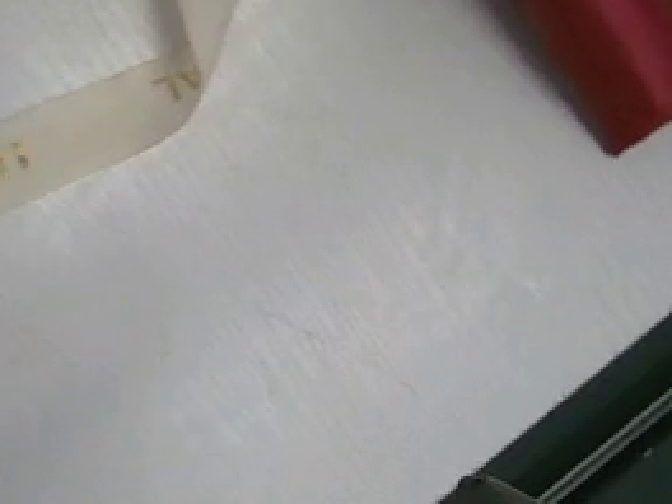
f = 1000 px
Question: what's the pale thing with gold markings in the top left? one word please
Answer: ribbon

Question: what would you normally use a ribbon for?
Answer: tying or decorating gifts

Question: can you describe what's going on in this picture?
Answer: it's a close-up of a pale, slightly shiny surface with a few things cut off by the edges of the frame. a cream strip with gold markings bends across the top left, and part of a red object with a pointed corner shows at the top right. something dark green with a thin, light-coloured line along it sits in the bottom right.

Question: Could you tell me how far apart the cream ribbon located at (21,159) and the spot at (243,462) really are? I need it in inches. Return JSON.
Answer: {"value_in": 5.0}

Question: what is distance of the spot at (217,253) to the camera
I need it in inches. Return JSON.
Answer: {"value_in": 13.0}

